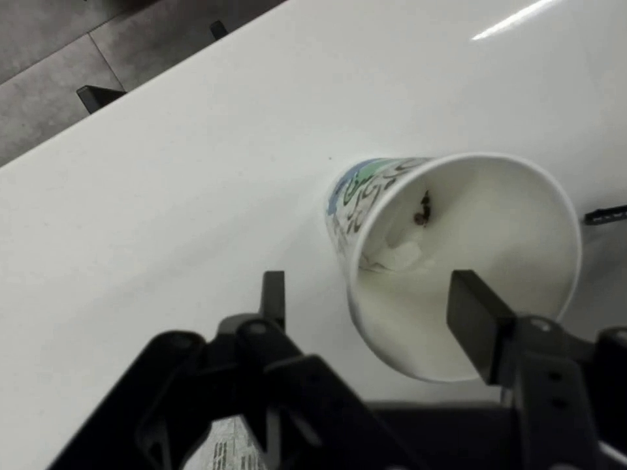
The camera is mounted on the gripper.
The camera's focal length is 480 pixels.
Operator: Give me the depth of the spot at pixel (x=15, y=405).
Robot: Roughly 27.4cm.
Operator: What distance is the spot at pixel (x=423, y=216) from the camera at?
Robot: About 26.5cm.
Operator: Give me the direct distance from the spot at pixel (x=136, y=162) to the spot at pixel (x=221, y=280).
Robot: Approximately 8.1cm.
